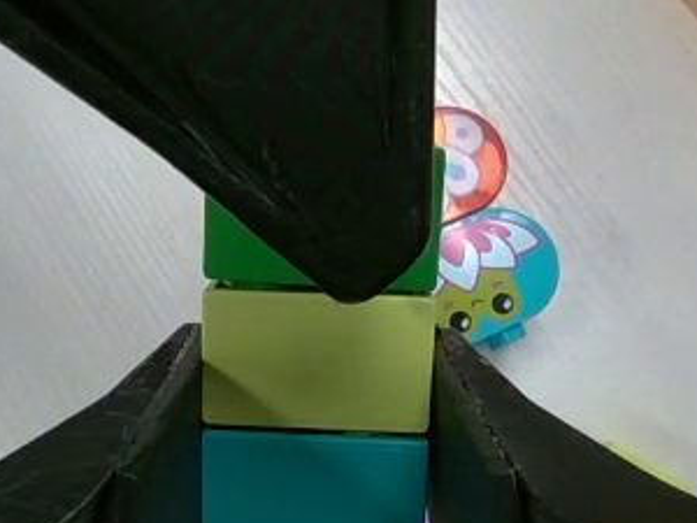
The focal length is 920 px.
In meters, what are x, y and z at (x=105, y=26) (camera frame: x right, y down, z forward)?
(-0.022, -0.021, 0.082)

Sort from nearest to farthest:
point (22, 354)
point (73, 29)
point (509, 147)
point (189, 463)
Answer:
point (73, 29), point (189, 463), point (22, 354), point (509, 147)

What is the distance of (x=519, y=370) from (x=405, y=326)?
20.7 cm

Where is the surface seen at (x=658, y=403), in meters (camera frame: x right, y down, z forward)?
(0.107, 0.049, 0.322)

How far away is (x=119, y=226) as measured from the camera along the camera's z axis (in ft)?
1.069

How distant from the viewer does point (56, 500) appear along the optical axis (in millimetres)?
79

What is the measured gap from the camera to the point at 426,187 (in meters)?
0.097

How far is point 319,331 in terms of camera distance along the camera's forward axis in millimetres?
124

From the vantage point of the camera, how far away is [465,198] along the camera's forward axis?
301mm

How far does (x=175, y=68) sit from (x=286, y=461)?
0.062 m

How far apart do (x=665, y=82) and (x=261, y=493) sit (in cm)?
27.3

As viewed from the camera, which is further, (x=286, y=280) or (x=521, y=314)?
(x=521, y=314)

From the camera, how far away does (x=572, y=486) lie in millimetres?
83

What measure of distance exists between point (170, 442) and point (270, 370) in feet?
0.074

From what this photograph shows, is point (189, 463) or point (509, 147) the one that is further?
point (509, 147)

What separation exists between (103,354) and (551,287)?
153 mm

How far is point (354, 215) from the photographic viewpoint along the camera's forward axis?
96 mm

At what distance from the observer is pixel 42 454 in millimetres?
92

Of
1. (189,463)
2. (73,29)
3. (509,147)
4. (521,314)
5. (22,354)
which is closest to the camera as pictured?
(73,29)

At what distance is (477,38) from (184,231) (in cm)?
13.2

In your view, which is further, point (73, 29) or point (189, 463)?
point (189, 463)

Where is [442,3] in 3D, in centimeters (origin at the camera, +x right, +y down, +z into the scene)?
(3.6, -9.9, 34.8)

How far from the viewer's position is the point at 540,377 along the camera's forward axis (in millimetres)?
322
